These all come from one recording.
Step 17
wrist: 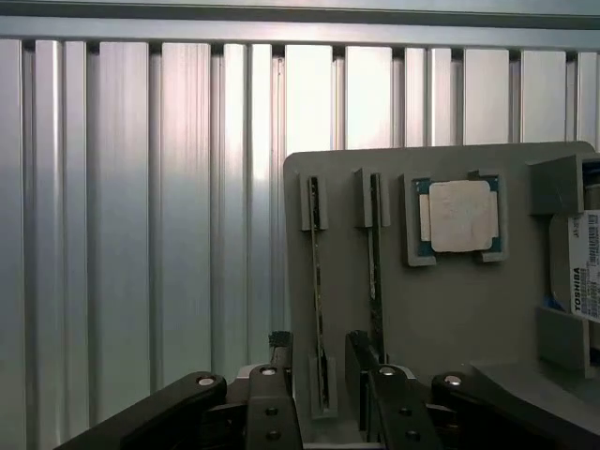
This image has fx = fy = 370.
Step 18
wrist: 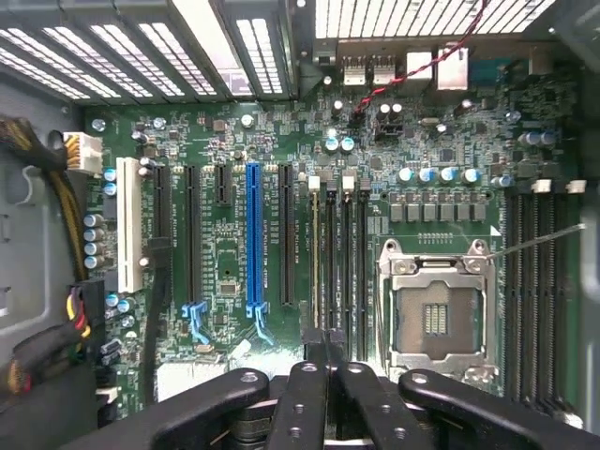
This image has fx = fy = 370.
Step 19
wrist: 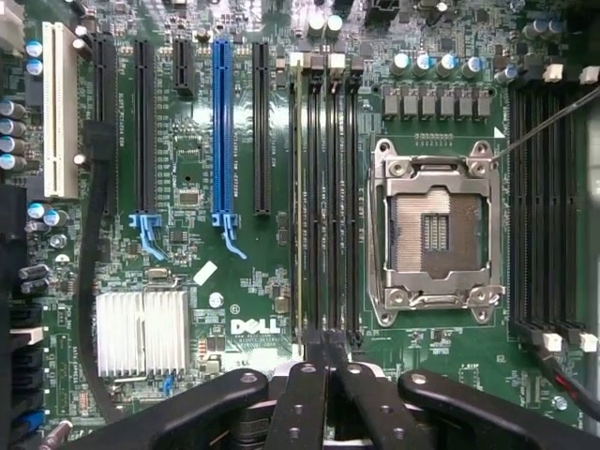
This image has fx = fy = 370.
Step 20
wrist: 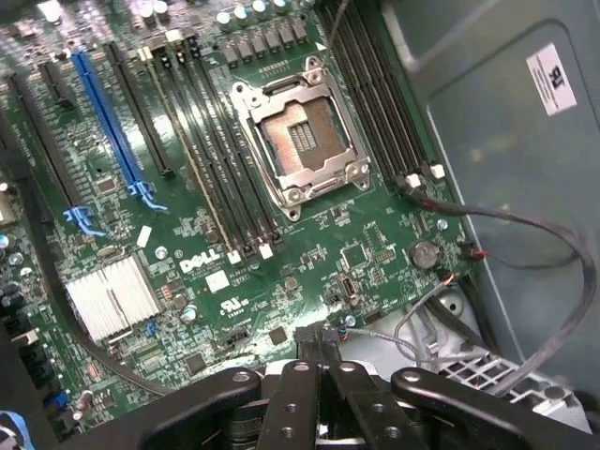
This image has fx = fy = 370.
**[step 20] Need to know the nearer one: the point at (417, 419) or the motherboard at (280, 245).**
the point at (417, 419)

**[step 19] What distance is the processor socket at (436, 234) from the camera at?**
205 mm

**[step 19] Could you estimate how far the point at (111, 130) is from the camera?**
178 mm

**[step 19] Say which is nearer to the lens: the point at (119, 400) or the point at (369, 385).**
the point at (369, 385)

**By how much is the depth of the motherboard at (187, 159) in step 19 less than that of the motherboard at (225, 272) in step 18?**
46 mm

